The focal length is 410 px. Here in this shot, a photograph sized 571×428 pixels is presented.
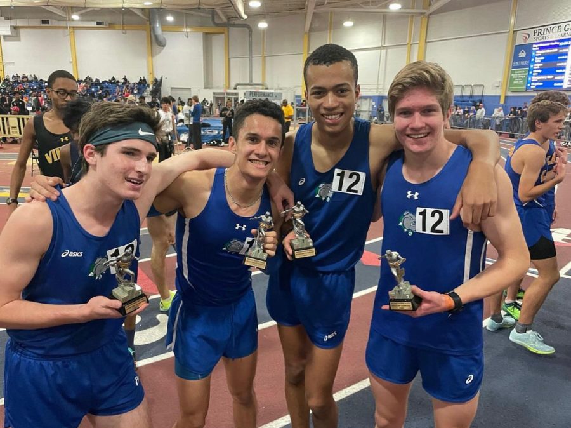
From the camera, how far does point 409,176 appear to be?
89.6 inches

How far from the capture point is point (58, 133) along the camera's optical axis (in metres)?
4.08

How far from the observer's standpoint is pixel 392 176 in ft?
7.72

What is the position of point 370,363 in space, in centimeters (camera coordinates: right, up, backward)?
(53, -92, -250)

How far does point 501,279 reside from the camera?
2080mm

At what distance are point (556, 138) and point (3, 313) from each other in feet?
16.4

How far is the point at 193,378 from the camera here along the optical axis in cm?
253

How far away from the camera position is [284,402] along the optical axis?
3537 mm

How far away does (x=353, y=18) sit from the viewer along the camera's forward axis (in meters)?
30.5

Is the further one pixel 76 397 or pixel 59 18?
pixel 59 18

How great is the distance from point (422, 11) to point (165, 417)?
29.3 m

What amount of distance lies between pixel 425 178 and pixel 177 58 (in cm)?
3728

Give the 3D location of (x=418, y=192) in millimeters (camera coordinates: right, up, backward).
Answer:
(726, 116, -2213)

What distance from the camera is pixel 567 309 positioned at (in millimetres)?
5270

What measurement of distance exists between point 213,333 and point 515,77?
86.9 ft

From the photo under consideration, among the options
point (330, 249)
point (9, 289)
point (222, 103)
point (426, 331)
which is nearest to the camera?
point (9, 289)

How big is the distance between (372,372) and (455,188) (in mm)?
1222

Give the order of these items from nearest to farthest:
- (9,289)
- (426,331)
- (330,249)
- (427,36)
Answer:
(9,289)
(426,331)
(330,249)
(427,36)

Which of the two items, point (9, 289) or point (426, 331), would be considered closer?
point (9, 289)

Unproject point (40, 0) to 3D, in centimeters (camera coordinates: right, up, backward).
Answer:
(-1280, 1114, -2114)

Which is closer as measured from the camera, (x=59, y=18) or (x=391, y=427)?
(x=391, y=427)

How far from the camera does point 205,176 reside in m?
2.60

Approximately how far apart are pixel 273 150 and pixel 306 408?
1.96 metres
